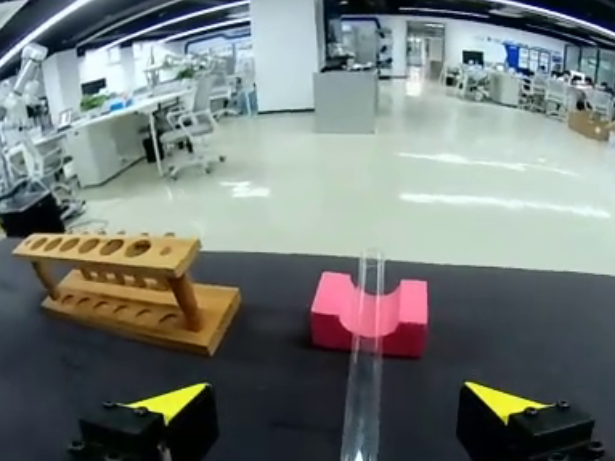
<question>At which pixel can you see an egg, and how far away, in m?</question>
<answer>Not in this picture.</answer>
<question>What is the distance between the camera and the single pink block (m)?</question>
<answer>0.24</answer>
